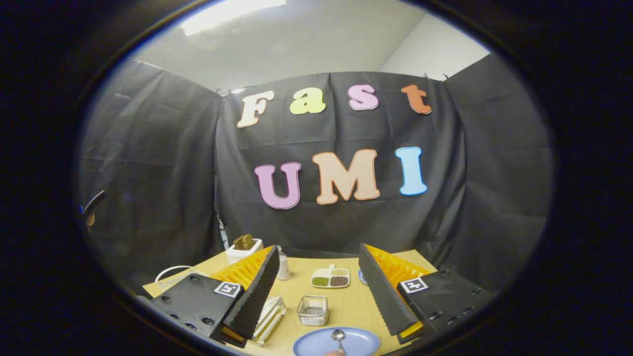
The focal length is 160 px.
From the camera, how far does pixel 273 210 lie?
992mm

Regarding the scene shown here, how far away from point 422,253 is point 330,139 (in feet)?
3.25

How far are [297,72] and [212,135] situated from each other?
1157mm

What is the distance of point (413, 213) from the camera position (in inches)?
31.83

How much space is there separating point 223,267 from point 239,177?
69.5 centimetres

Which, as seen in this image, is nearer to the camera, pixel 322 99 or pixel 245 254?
pixel 245 254

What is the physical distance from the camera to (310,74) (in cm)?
101.2

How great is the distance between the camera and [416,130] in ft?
2.78

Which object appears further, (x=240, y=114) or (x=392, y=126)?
(x=240, y=114)

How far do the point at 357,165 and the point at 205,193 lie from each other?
1.05 meters

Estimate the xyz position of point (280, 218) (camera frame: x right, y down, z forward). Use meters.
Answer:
(-0.245, 0.243, 0.982)

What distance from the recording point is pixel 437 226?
758mm

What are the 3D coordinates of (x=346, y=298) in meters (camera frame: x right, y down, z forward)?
(0.098, 0.469, 0.437)

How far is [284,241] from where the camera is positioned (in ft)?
3.19

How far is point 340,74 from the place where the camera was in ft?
3.19

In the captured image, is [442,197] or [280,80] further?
[280,80]

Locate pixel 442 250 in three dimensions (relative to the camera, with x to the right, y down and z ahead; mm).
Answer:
(777, 480, 715)

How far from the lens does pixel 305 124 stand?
981 millimetres

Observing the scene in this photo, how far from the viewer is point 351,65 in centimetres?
124.3

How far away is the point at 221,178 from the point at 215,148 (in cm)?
29.1

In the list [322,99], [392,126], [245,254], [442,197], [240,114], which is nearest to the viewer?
[245,254]

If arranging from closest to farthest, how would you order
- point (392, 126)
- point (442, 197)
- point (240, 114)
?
point (442, 197)
point (392, 126)
point (240, 114)

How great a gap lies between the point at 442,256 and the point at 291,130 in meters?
1.38
